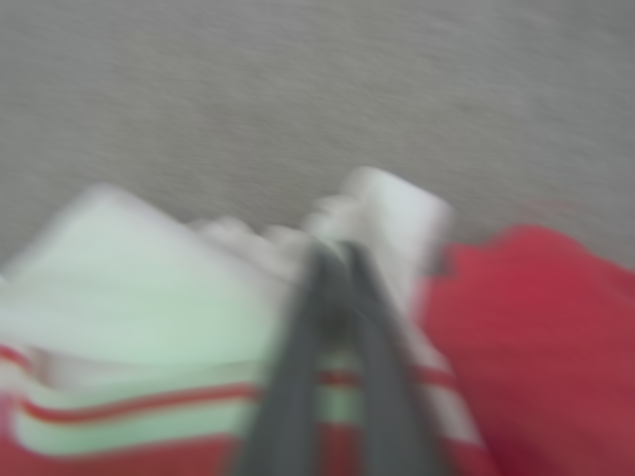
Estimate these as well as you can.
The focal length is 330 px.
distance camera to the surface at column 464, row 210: 9.6 centimeters
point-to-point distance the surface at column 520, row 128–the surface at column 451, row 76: 2.9 centimeters
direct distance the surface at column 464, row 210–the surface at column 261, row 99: 7.7 centimeters
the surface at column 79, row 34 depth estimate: 13.1 centimeters
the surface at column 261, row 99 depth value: 11.1 centimeters
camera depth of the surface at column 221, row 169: 10.9 centimeters
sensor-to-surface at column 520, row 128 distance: 9.9 centimeters
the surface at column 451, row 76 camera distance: 10.4 centimeters
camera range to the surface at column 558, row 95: 10.0 centimeters
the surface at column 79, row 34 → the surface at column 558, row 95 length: 18.3 centimeters
